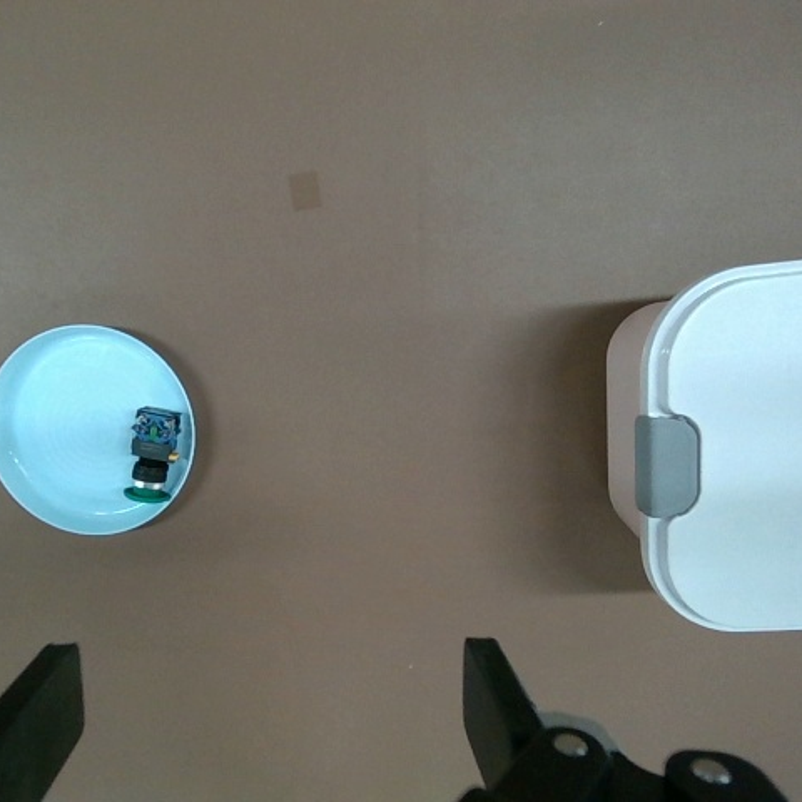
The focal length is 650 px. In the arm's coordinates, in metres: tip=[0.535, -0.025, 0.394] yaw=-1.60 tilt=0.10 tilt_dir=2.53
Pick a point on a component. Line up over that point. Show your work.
Component: at (157, 453)
Going straight down, the gripper lands at: (330, 400)
Error right in the image ≈ -0.146 m
Error up in the image ≈ -0.038 m
Image right, in the arm's axes = (cos(yaw), sin(yaw)) = (cos(-1.60), sin(-1.60)) = (-0.029, -1.000)
Image up, in the arm's axes = (-sin(yaw), cos(yaw)) = (1.000, -0.029)
Move = error right × image right + error up × image up = -0.146 × (-0.029, -1.000) + (-0.038) × (1.000, -0.029) = (-0.034, 0.147) m
Goal = tip + move = (0.535, -0.025) + (-0.034, 0.147) = (0.501, 0.122) m
Distance to move = √((-0.034)² + 0.147²) = 0.151 m
Lined up before moving (within 0.02 m)? 0.151 ≥ 0.02, so no
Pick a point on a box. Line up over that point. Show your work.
Box: at (764, 453)
Going straight down, the gripper lands at: (330, 400)
Error right in the image ≈ 0.283 m
Error up in the image ≈ -0.016 m
Image right, in the arm's axes = (cos(yaw), sin(yaw)) = (cos(-1.60), sin(-1.60)) = (-0.029, -1.000)
Image up, in the arm's axes = (-sin(yaw), cos(yaw)) = (1.000, -0.029)
Move = error right × image right + error up × image up = 0.283 × (-0.029, -1.000) + (-0.016) × (1.000, -0.029) = (-0.024, -0.283) m
Goal = tip + move = (0.535, -0.025) + (-0.024, -0.283) = (0.511, -0.308) m
Distance to move = √((-0.024)² + (-0.283)²) = 0.284 m
Lined up before moving (within 0.02 m)? 0.284 ≥ 0.02, so no
